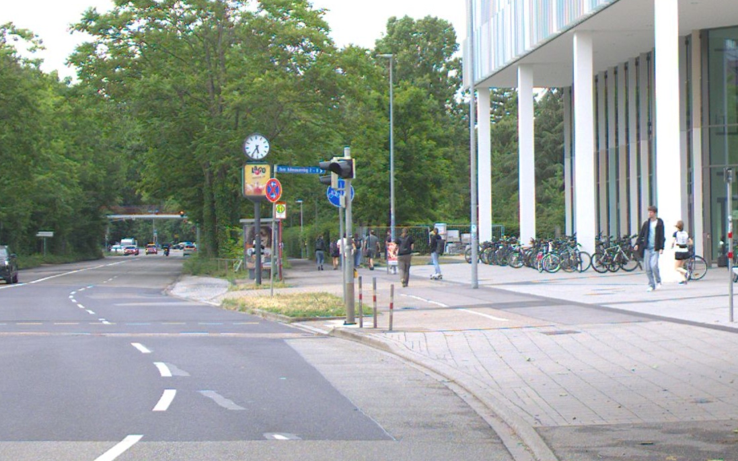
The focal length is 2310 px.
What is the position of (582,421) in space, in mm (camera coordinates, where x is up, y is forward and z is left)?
(-1581, 19148, -1778)

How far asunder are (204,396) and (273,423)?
11.9ft

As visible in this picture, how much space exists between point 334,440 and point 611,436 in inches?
83.3

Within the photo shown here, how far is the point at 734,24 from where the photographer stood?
3007 inches

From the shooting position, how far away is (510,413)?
68.1 ft

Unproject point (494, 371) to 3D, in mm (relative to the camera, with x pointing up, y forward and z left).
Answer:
(-1631, 26873, -1466)

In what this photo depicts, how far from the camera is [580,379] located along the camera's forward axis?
2428cm

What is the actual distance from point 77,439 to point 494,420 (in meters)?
3.92

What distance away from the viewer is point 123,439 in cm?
1776

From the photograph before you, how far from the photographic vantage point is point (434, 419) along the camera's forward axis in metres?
19.9

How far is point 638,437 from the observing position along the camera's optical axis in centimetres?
1747

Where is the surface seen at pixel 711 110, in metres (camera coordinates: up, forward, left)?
(3.99, 77.23, -11.47)

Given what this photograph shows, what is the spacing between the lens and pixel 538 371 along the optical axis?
86.3 ft

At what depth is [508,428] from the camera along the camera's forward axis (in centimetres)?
1921

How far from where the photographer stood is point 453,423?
1942 centimetres
